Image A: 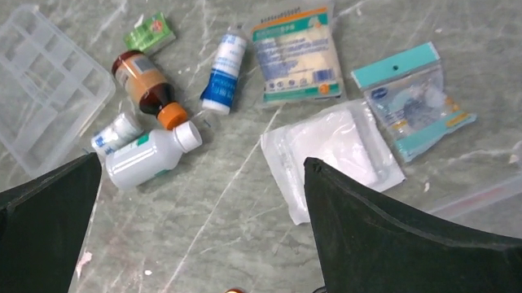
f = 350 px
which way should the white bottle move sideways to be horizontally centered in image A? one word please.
right
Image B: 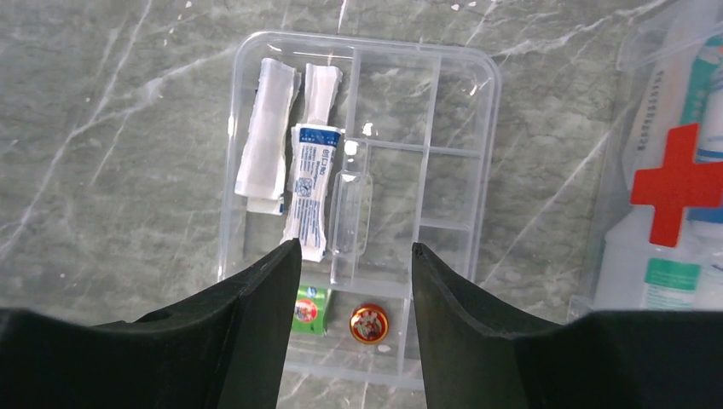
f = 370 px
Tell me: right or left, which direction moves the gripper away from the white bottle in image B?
left
